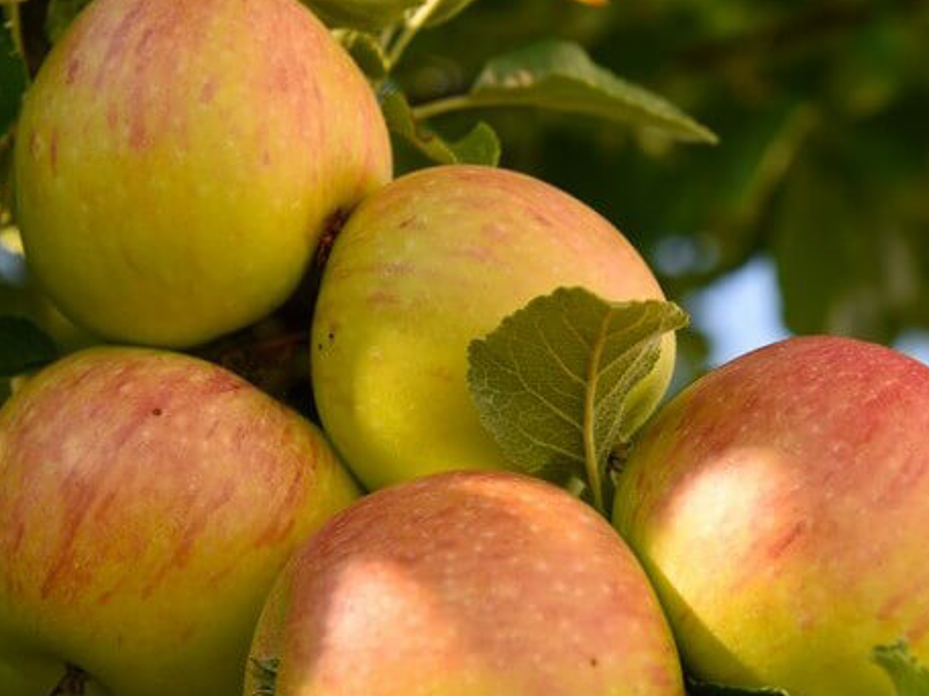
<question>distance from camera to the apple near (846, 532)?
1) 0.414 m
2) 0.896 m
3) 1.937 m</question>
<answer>1) 0.414 m</answer>
